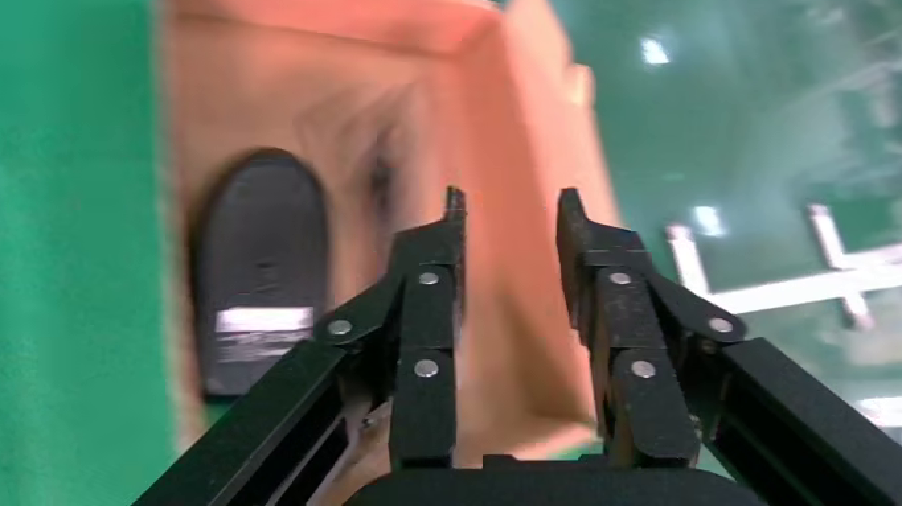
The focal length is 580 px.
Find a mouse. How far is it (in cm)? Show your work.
Location: (258, 270)
Edge pixels: (192, 276), (328, 271)
Apparent size = √((328 - 192)² + (276 - 271)²) = 136 px
Physical size ≈ 5.6 cm
Distance from the camera = focal length · physical size / apparent size = 580 · 5.6 / 136 = 23.9 cm
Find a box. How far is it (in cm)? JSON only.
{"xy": [348, 17], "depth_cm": 30.5}
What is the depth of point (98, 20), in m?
0.25
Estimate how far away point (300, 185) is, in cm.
26.5
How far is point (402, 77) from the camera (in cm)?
33.2
